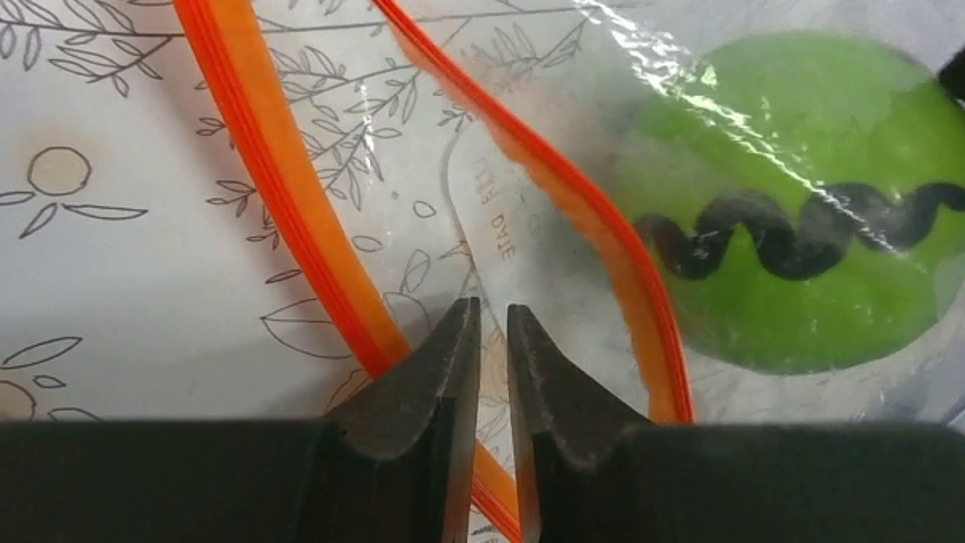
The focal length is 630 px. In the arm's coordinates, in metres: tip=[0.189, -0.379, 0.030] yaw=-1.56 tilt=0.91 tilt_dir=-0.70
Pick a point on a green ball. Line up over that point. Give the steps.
Green ball: pixel (806, 184)
Spot straight below the gripper: (466, 306)
Error right in the picture ≈ 0.047 m
Error up in the picture ≈ 0.033 m
Picture right, in the arm's axes = (cos(yaw), sin(yaw)) = (cos(-1.56), sin(-1.56)) = (0.011, -1.000)
Picture up, in the arm's axes = (-sin(yaw), cos(yaw)) = (1.000, 0.011)
Move = error right · picture right + error up · picture up = 0.047 · (0.011, -1.000) + 0.033 · (1.000, 0.011) = (0.034, -0.047) m
Goal = tip + move = (0.189, -0.379) + (0.034, -0.047) = (0.223, -0.426) m
Length of the move = √(0.034² + (-0.047)²) = 0.058 m
Lined up before the move (within 0.02 m)? 0.058 ≥ 0.02, so no
